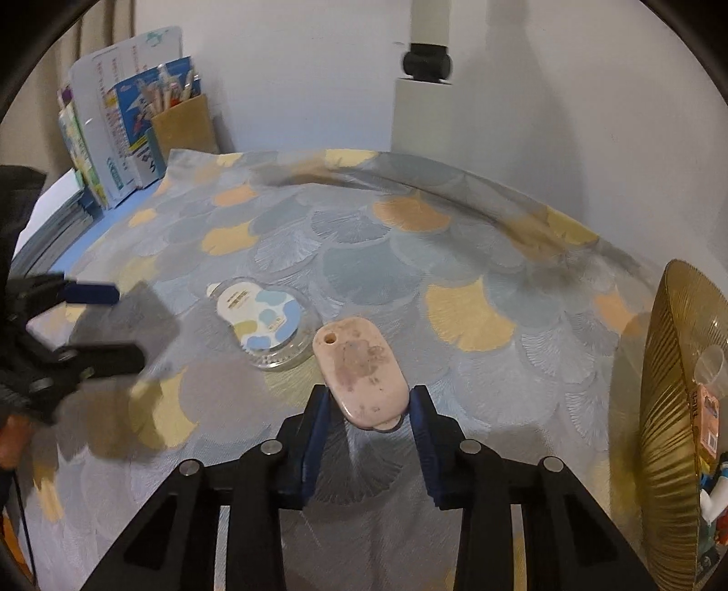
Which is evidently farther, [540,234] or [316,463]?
[540,234]

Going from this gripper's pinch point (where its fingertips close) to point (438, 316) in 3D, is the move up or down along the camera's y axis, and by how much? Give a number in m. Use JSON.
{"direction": "up", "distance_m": 0.039}

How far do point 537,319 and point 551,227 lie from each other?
0.09m

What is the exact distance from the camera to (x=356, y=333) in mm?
133

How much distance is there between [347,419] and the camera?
0.11m

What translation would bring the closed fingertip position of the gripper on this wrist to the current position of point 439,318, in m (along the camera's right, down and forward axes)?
(0.038, -0.038, 0.019)

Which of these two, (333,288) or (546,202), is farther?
(546,202)

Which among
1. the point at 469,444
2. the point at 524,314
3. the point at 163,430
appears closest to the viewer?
the point at 469,444

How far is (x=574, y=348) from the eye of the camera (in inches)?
5.50

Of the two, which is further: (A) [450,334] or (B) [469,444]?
(A) [450,334]

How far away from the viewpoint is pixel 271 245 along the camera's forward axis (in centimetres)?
18.3

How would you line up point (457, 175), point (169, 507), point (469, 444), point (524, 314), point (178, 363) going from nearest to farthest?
point (169, 507)
point (469, 444)
point (178, 363)
point (524, 314)
point (457, 175)

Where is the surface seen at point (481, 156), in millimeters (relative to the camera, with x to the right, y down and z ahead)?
(112, -160, 223)

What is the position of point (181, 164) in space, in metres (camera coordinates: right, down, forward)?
(-0.265, -0.225, 0.291)

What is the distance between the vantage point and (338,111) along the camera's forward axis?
9.92 inches

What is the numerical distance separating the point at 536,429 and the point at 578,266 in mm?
146

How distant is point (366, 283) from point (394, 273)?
0.70 inches

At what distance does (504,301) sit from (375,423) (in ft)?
0.36

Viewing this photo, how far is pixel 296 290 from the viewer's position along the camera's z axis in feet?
0.51

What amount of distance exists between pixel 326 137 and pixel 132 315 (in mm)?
283

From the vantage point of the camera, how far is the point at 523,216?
0.583 ft

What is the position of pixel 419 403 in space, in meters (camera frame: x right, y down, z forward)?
(0.021, 0.033, 0.106)

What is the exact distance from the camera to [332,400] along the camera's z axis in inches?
4.93

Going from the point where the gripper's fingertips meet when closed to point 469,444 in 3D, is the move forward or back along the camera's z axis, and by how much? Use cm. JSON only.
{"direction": "back", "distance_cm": 5.2}

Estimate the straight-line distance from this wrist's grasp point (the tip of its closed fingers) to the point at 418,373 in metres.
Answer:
0.03

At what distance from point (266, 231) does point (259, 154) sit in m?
0.14

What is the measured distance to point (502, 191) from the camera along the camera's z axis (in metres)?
0.17
